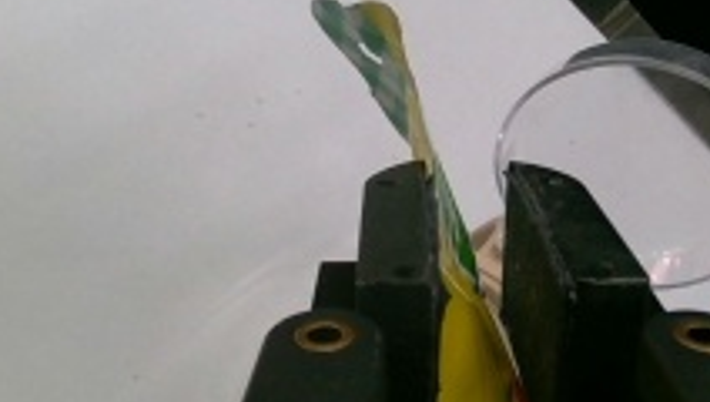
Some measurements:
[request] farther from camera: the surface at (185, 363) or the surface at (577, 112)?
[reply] the surface at (185, 363)
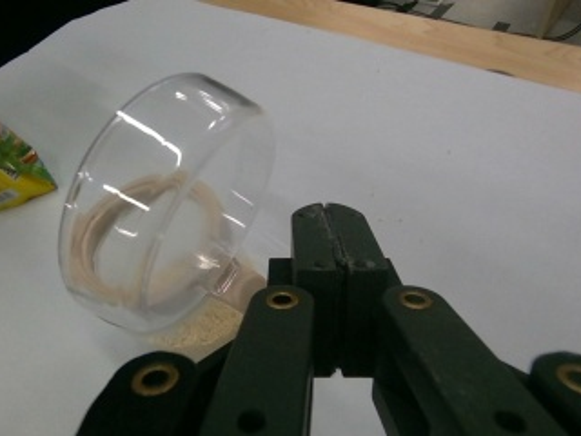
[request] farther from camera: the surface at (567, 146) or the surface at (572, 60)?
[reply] the surface at (572, 60)
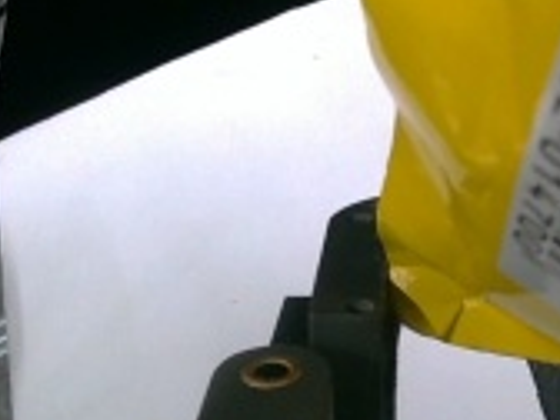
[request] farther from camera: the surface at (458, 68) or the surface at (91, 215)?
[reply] the surface at (91, 215)
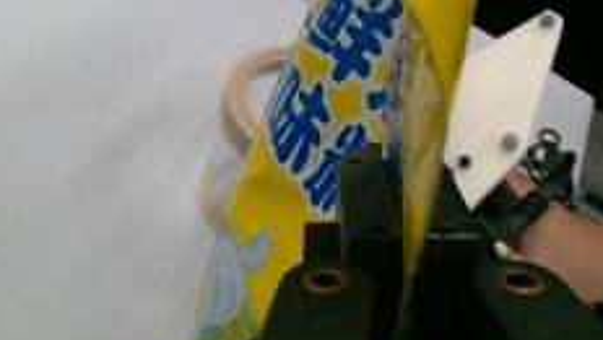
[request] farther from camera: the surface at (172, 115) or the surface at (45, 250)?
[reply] the surface at (172, 115)
